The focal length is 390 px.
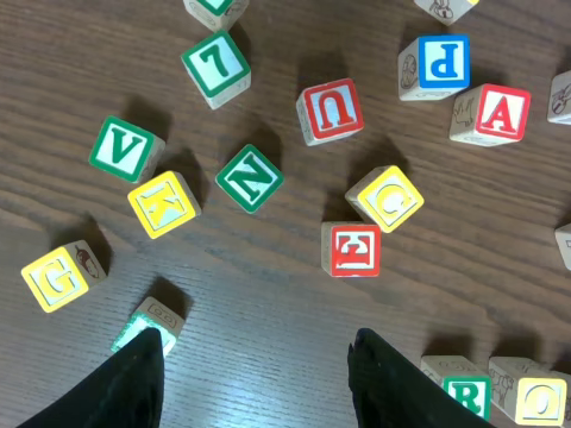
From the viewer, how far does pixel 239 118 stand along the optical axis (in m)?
0.247

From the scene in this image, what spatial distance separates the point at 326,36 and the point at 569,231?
0.658 ft

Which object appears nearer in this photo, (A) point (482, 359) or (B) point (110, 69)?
(B) point (110, 69)

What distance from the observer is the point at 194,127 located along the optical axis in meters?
0.244

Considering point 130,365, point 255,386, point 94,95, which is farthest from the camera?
point 255,386

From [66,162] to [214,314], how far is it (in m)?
0.138

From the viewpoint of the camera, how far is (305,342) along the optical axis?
0.260 metres

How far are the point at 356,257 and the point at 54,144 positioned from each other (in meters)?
0.201

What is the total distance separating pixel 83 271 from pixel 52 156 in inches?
3.13

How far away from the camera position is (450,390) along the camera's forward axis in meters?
0.240

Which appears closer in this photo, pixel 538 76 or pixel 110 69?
pixel 110 69

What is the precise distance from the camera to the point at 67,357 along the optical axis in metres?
0.244

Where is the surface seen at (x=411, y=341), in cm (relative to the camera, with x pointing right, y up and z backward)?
(8.4, -8.6, -26.8)

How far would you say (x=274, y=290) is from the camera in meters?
0.256

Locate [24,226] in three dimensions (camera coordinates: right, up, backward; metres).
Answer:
(-0.169, -0.008, -0.236)

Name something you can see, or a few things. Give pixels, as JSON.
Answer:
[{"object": "green cube", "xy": [152, 321]}]

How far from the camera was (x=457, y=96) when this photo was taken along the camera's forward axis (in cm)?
26.0

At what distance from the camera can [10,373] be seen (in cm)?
24.0
